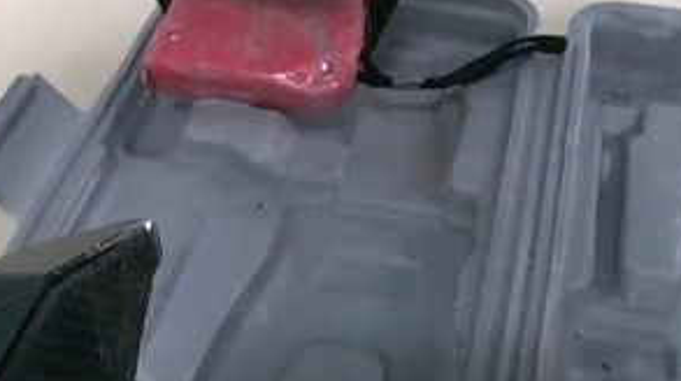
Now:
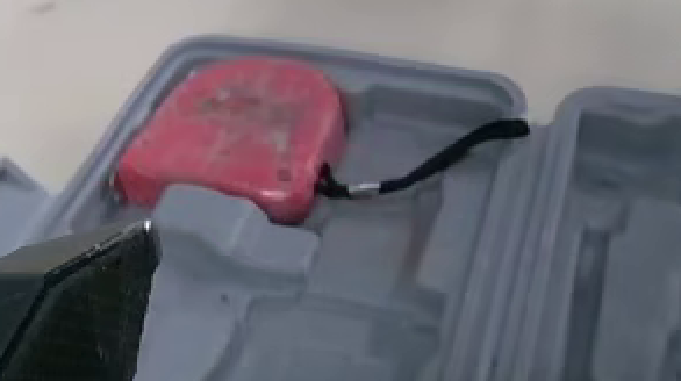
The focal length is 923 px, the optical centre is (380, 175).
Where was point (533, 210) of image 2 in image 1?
[554, 115]
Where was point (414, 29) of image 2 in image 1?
out of view
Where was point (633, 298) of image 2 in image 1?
[653, 194]
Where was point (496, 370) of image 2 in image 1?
[532, 262]
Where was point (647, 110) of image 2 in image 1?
[654, 22]
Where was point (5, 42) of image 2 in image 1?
out of view
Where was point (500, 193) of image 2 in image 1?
[521, 101]
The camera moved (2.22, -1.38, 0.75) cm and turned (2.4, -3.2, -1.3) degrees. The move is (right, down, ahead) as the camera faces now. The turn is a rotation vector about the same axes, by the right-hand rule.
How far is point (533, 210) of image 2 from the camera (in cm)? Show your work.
Same point in image 1: (554, 115)
Lens distortion: small
Corrected for the turn = (554, 115) rotated by (-2.4, 3.2, 1.3) degrees = (609, 158)
Disparity in x = 609 - 533 = 76 px
Pixels from centre = 609 - 380 = 229 px
Depth = (focal length * move right - pixels from centre * move ahead) / disparity = (923 * 2.22 - 229 * 0.75) / 76 = (2049.06 - 171.75) / 76 = 1877.31 / 76 = 24.7 cm
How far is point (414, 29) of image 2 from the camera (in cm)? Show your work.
Same point in image 1: out of view, so can't triangulate
Depth ~ 33.8 cm
